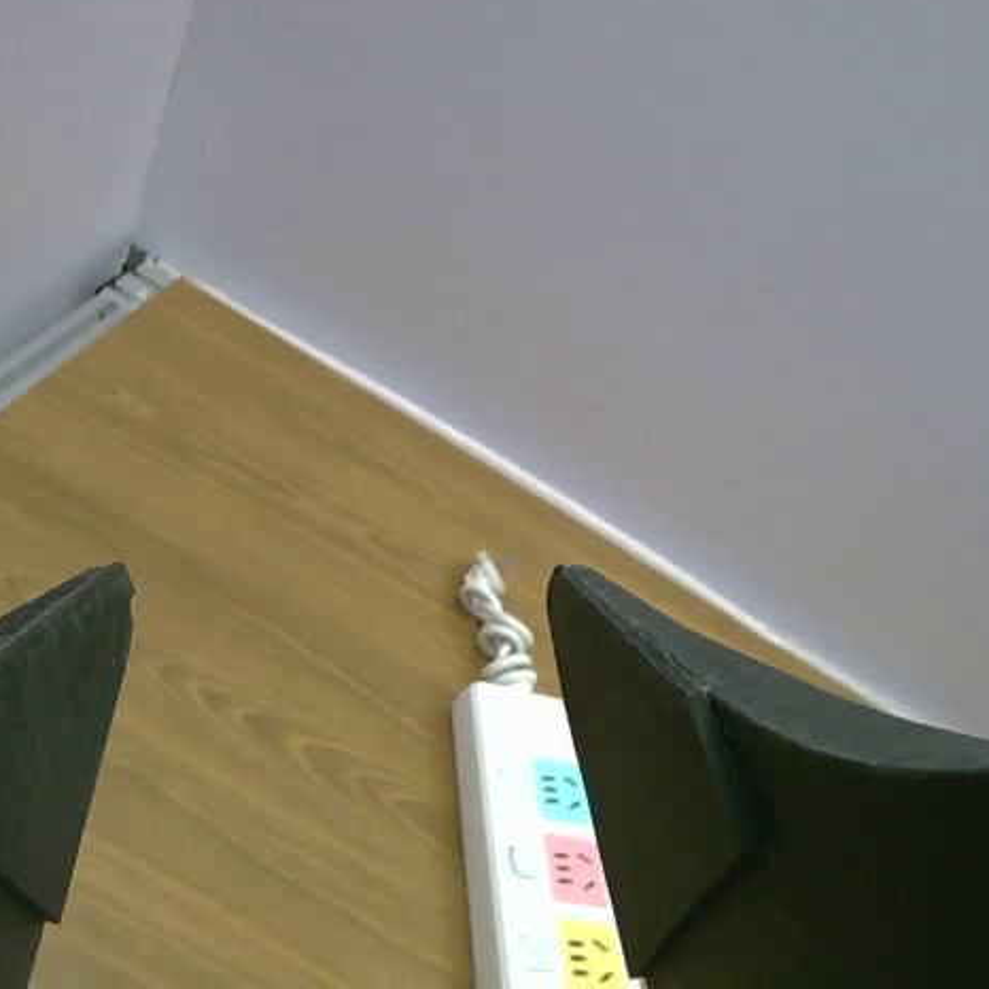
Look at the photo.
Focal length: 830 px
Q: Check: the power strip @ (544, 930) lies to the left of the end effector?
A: no
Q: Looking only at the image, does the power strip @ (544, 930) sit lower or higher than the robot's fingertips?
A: lower
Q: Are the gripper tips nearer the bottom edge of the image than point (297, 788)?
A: no
